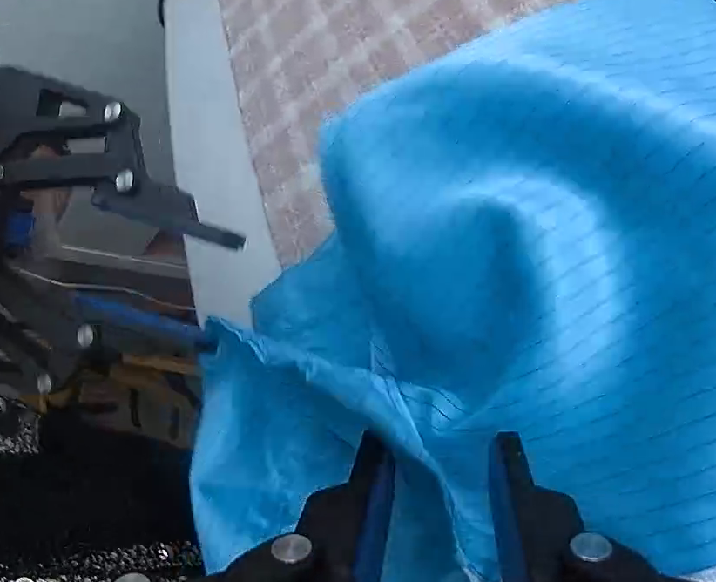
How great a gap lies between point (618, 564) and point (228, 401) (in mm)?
132

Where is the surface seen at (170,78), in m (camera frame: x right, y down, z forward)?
(-0.154, -0.168, 0.392)

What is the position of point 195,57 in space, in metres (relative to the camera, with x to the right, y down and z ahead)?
(-0.127, -0.173, 0.369)

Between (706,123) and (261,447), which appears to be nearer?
(706,123)

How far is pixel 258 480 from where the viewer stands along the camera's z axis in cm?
16.6

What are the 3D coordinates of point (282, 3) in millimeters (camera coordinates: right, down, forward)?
(-52, -179, 303)

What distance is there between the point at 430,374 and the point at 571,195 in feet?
0.185

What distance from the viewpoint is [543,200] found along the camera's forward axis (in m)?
0.113

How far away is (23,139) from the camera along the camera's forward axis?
0.524ft

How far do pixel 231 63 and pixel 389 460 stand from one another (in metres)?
0.299

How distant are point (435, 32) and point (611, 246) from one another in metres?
0.154

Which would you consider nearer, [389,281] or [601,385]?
[601,385]

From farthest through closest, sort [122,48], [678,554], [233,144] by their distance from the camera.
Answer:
1. [122,48]
2. [233,144]
3. [678,554]

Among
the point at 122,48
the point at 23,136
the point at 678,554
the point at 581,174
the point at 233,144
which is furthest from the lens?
the point at 122,48

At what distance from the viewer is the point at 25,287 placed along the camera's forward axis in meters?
0.159

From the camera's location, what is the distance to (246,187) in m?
0.291

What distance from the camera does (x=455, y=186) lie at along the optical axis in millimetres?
123

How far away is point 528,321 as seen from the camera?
0.114 metres

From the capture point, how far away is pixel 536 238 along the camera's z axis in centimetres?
11.1

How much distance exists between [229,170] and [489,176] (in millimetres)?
218

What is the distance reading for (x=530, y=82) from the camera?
110 mm

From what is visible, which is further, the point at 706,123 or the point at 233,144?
the point at 233,144

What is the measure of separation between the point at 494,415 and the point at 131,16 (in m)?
0.699
